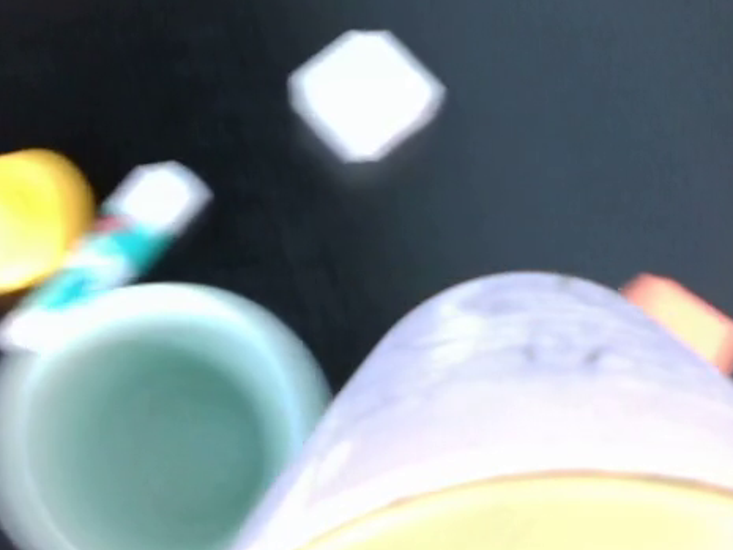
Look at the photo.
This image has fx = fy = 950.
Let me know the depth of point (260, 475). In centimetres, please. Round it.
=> 37cm.
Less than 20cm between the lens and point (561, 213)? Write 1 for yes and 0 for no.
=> 0
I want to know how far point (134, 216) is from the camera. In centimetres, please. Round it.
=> 39cm.
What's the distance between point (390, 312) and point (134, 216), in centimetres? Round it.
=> 11cm.
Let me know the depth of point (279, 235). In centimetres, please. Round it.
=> 40cm.
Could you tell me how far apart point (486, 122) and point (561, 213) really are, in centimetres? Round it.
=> 5cm.
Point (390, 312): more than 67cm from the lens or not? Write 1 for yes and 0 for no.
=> 0
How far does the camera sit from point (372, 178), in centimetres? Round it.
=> 41cm.
